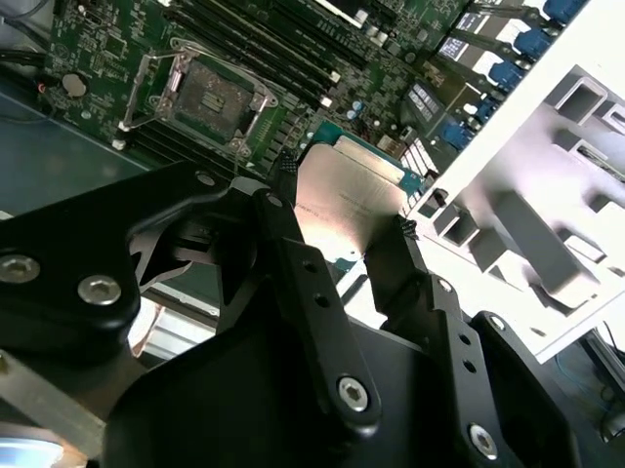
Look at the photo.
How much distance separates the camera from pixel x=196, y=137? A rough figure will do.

Approx. 0.37 meters

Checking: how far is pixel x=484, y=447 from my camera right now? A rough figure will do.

Approx. 0.07 meters

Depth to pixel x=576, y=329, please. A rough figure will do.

Approx. 0.50 meters

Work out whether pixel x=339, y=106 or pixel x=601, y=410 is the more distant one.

Pixel x=601, y=410

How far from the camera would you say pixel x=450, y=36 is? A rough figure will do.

Approx. 0.30 meters

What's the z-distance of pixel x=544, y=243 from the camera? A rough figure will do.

Approx. 0.33 meters

